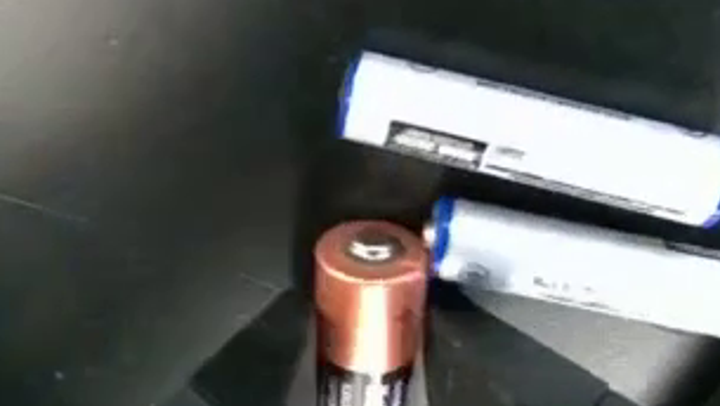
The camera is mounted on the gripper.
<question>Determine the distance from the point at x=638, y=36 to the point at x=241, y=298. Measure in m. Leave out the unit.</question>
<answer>0.064</answer>
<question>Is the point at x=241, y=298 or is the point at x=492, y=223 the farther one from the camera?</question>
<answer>point at x=241, y=298</answer>
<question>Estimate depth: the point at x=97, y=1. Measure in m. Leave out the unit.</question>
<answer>0.091</answer>
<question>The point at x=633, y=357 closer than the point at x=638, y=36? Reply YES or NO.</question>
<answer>NO.</answer>
